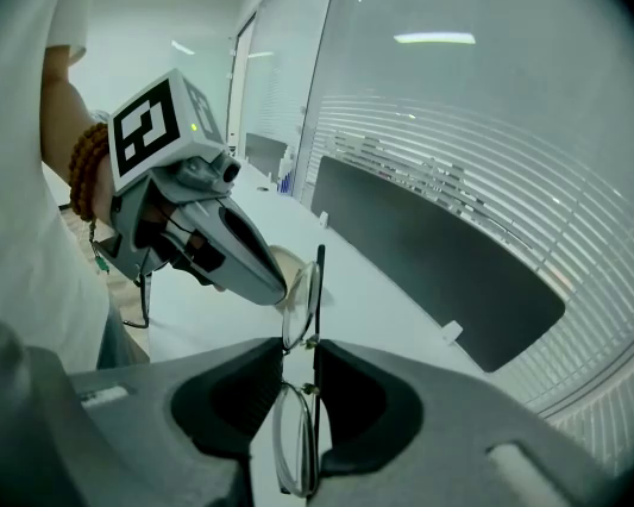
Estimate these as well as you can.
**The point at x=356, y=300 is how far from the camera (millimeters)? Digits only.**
414

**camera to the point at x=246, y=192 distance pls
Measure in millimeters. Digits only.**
785

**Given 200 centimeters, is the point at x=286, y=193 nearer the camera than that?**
yes

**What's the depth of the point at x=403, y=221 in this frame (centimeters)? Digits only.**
42.8

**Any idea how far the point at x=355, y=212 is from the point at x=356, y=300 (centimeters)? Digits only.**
27.6

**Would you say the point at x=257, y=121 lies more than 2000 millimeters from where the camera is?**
no

